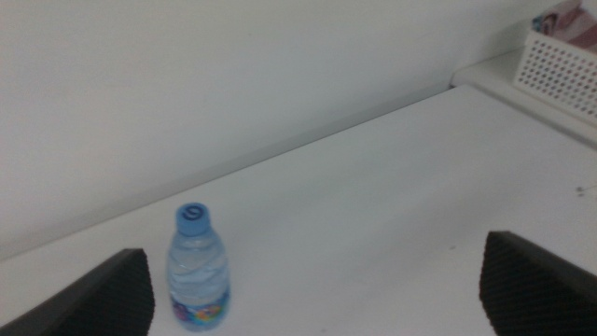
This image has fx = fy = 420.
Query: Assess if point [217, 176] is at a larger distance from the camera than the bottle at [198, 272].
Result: Yes.
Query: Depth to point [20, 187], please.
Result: 56.3 cm.
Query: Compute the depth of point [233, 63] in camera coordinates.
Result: 64.9 cm.
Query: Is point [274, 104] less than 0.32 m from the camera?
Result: No.
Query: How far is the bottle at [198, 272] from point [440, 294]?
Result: 31.4 cm.
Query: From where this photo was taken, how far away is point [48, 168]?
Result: 57.1 cm.
